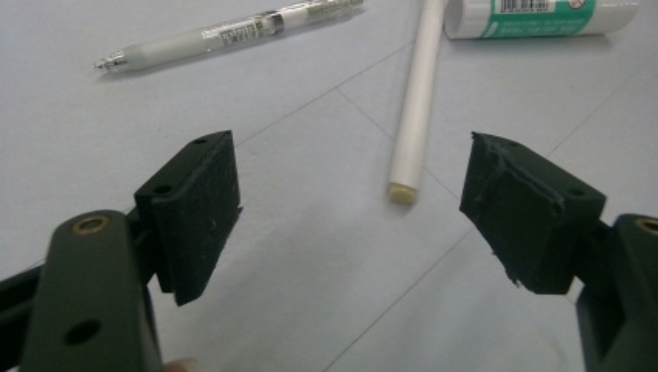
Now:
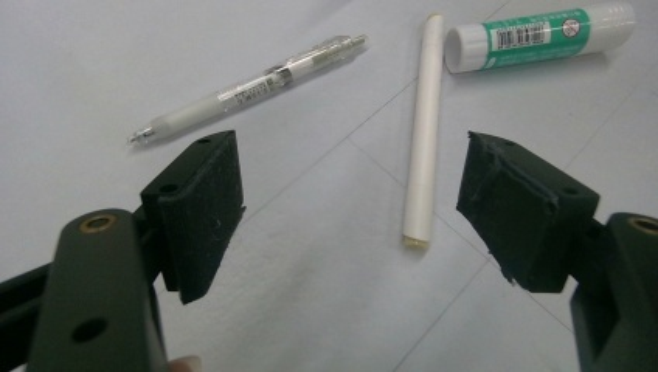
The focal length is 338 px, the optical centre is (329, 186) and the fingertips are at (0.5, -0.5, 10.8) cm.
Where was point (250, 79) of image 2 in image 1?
[239, 20]
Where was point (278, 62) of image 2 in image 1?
[271, 9]
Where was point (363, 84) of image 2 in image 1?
[358, 41]
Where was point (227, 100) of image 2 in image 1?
[212, 39]
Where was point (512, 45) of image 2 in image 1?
[516, 10]
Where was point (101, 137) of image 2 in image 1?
[67, 62]
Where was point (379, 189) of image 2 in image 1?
[366, 140]
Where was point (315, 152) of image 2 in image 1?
[300, 99]
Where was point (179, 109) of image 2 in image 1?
[157, 39]
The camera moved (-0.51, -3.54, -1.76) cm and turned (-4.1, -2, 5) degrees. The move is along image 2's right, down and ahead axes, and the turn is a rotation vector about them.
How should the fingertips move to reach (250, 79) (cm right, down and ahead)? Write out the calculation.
In image 1: (239, 20)
Lens distortion: small
Corrected for the turn = (239, 20) rotated by (4.1, 2, -5) degrees = (233, -1)
Disparity in y = -1 - 79 = -80 px
Pixels from centre = -1 - 186 = -187 px
Depth = (focal length * move down - pixels from centre * move ahead) / disparity = (338 * (-3.54) - (-187) * (-1.76)) / (-80) = (-1196.52 - 329.12) / (-80) = -1525.64 / (-80) = 19.1 cm
Right of the camera = (x - centre x) * depth / focal length = (250 - 329) * 19.1 / 338 = -4.5 cm
Down from the camera = (y - centre y) * depth / focal length = (79 - 186) * 19.1 / 338 = -6.0 cm
From the fingertips = (right, down, depth) - fingertips = (-4.5, -6.0, 19.1) - (0.5, -0.5, 10.8) = (-5.0, -5.5, 8.3) cm
Between the fingers? no
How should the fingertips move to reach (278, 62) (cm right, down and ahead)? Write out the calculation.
In image 1: (271, 9)
Lens distortion: small
Corrected for the turn = (271, 9) rotated by (4.1, 2, -5) degrees = (264, -16)
Disparity in y = -16 - 62 = -78 px
Pixels from centre = -16 - 186 = -202 px
Depth = (focal length * move down - pixels from centre * move ahead) / disparity = (338 * (-3.54) - (-202) * (-1.76)) / (-78) = (-1196.52 - 355.52) / (-78) = -1552.04 / (-78) = 19.9 cm
Right of the camera = (x - centre x) * depth / focal length = (278 - 329) * 19.9 / 338 = -3.0 cm
Down from the camera = (y - centre y) * depth / focal length = (62 - 186) * 19.9 / 338 = -7.3 cm
From the fingertips = (right, down, depth) - fingertips = (-3.0, -7.3, 19.9) - (0.5, -0.5, 10.8) = (-3.5, -6.8, 9.1) cm
Between the fingers? no
